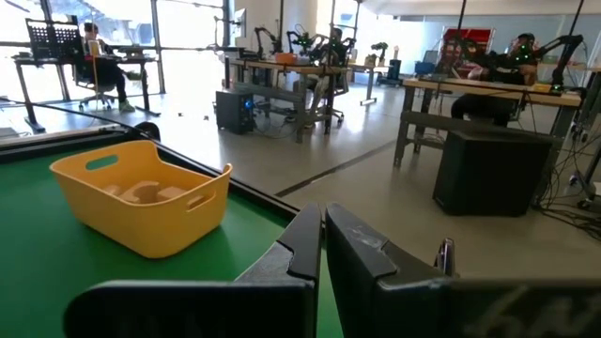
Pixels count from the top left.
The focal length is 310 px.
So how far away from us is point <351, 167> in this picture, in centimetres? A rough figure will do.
275 cm or so.
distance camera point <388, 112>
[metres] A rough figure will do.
Approximately 4.70 m.
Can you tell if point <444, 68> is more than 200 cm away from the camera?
yep
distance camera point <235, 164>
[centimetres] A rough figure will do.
About 267 cm.
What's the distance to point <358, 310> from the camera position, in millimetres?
It's roughly 69 mm from the lens.
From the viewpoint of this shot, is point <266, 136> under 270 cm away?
nope
